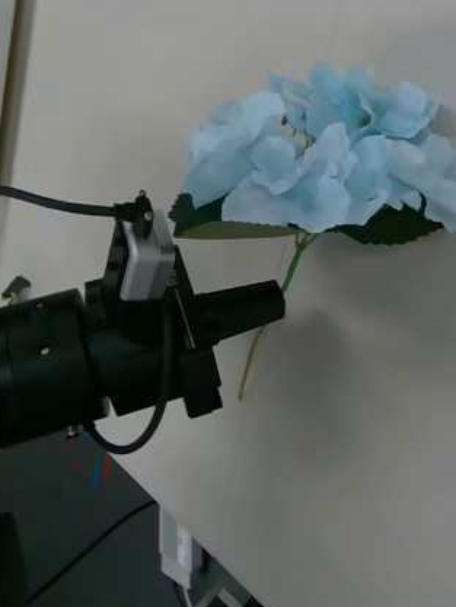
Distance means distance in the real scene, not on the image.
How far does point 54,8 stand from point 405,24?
47.8 centimetres

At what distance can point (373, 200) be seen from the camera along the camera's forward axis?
293 mm

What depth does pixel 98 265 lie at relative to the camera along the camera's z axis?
2.094 feet

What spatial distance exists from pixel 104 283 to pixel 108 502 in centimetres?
195.0

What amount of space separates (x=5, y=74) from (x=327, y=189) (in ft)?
2.117

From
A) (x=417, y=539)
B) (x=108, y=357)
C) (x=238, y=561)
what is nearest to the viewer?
(x=108, y=357)

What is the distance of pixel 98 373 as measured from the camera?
352 mm

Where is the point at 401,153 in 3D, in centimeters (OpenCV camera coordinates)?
(9.3, -8.1, 29.8)

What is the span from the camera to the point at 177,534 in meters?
1.748

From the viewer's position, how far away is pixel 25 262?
0.765 metres

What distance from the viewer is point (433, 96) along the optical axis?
344 millimetres

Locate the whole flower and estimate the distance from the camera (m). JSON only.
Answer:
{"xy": [327, 160], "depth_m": 0.288}

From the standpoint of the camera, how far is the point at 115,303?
341 mm

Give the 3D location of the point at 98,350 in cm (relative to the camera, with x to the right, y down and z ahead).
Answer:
(-7.7, 2.7, 35.0)

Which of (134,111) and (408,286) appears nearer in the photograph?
(408,286)

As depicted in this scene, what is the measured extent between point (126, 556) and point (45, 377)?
194.7 cm

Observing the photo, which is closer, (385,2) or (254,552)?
(385,2)

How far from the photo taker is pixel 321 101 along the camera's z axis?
0.325 metres
